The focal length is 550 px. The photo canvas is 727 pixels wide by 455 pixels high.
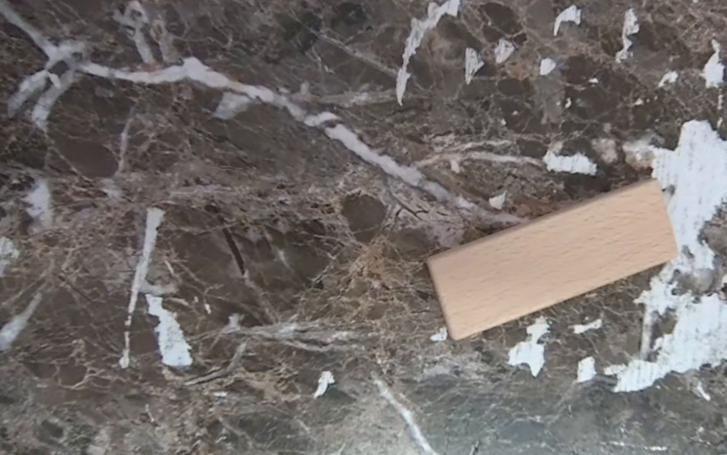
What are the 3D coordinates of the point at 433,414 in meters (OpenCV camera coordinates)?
(0.028, 0.068, 0.208)

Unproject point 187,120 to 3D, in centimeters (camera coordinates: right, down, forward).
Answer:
(-6.1, -3.5, 21.5)

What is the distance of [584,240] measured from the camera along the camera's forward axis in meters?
0.190

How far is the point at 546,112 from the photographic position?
205mm

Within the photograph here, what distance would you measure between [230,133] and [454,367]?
0.381 feet

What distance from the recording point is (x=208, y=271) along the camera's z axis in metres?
0.214

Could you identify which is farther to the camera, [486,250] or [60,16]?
[60,16]

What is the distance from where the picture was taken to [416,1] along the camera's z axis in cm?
20.9

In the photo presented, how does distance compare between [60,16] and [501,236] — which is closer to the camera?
[501,236]

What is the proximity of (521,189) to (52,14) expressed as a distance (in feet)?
0.576

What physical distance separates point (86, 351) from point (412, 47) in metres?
0.158

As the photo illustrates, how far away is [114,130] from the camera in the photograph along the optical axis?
0.711ft

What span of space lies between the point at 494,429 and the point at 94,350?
5.92 inches

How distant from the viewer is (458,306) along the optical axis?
0.193 m

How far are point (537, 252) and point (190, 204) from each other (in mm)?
127

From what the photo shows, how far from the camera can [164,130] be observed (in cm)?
21.5

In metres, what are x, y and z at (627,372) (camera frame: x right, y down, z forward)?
(0.105, 0.054, 0.202)

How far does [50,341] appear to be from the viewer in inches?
8.61

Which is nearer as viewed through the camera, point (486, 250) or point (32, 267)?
point (486, 250)

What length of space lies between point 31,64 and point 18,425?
0.396 feet

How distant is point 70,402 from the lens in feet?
0.716
